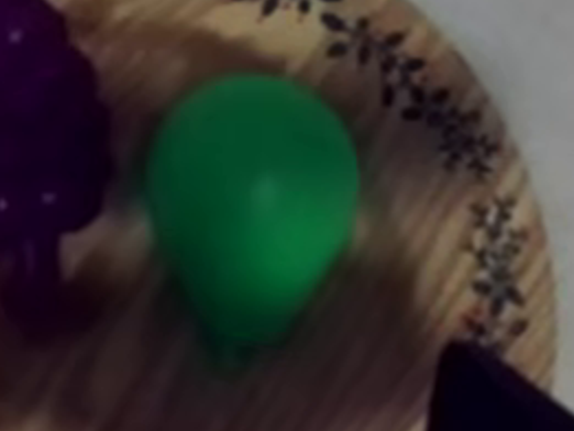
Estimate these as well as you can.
Give me the depth of the point at (67, 385). -> I'd say 272 millimeters.
the camera and the point at (148, 275) more than 200 millimeters apart? (yes/no) -> Yes.
What distance separates the point at (71, 89) from the camera? -> Looks like 247 millimeters.
Compute the depth of the point at (122, 64) in camera coordinates. -> It's roughly 284 millimeters from the lens.
Quick one: depth of the point at (524, 188)? -> The depth is 279 millimeters.
